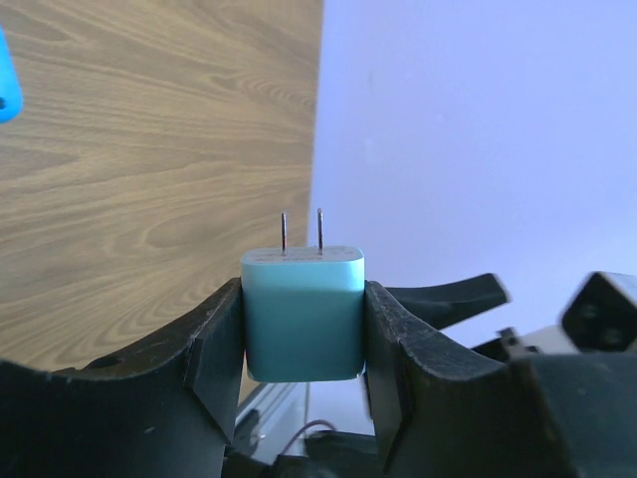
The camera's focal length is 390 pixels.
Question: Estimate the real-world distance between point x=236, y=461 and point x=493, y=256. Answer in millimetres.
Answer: Approximately 472 mm

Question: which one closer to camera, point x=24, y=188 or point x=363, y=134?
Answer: Point x=24, y=188

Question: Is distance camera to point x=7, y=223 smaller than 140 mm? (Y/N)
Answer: N

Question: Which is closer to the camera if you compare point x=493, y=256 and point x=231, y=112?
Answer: Point x=231, y=112

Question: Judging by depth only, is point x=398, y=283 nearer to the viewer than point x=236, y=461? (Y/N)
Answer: N

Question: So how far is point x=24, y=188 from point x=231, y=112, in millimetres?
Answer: Approximately 228 mm

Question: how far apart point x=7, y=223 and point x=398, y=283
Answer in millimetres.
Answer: Approximately 559 mm

